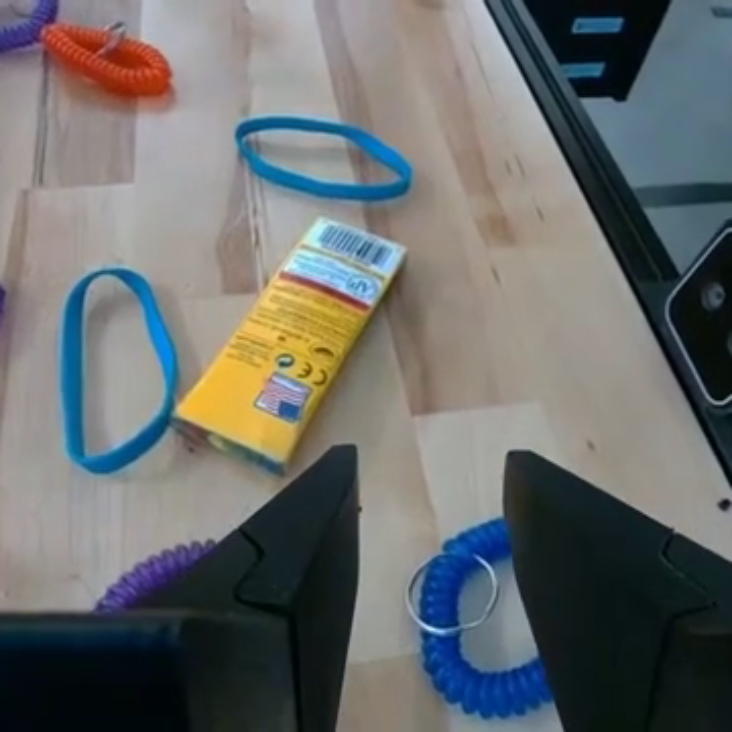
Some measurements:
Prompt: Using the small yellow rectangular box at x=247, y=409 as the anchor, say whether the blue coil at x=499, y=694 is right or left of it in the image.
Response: right

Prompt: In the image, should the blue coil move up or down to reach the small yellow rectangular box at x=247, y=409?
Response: up

